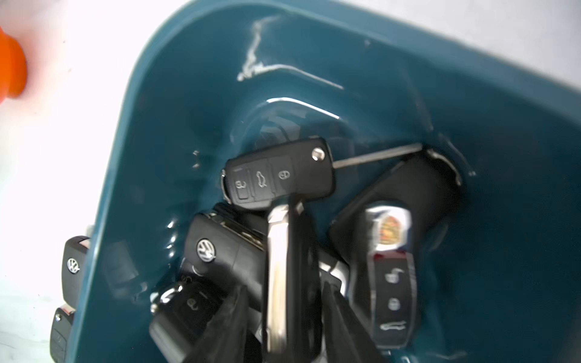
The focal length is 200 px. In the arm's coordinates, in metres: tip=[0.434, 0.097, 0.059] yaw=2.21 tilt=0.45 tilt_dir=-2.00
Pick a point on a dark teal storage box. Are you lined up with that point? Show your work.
Dark teal storage box: pixel (251, 74)
Spot straight below the gripper: (283, 297)
Gap right in the image ≈ -0.022 m
Gap up in the image ≈ 0.101 m
Image right, in the arm's axes = (cos(yaw), sin(yaw)) = (cos(2.21), sin(2.21)) = (-0.597, 0.803)
Image up, in the arm's axes = (-sin(yaw), cos(yaw)) = (-0.803, -0.597)
Move = gap right · image right + gap up · image up = -0.022 · (-0.597, 0.803) + 0.101 · (-0.803, -0.597) = (-0.068, -0.078) m
Goal = tip + move = (0.434, 0.097) + (-0.068, -0.078) = (0.366, 0.019) m
Length of the move = √((-0.068)² + (-0.078)²) = 0.103 m
Lined up (within 0.02 m)? 0.103 ≥ 0.02, so no
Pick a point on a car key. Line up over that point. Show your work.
Car key: pixel (293, 167)
Spot straight below the gripper: (283, 297)
Gap right in the image ≈ 0.000 m
Gap up in the image ≈ 0.056 m
Image right, in the arm's axes = (cos(yaw), sin(yaw)) = (cos(2.21), sin(2.21)) = (-0.597, 0.803)
Image up, in the arm's axes = (-sin(yaw), cos(yaw)) = (-0.803, -0.597)
Move = gap right · image right + gap up · image up = 0.000 · (-0.597, 0.803) + 0.056 · (-0.803, -0.597) = (-0.045, -0.033) m
Goal = tip + move = (0.434, 0.097) + (-0.045, -0.033) = (0.389, 0.064) m
Length of the move = √((-0.045)² + (-0.033)²) = 0.056 m
Lined up before moving (within 0.02 m)? 0.056 ≥ 0.02, so no
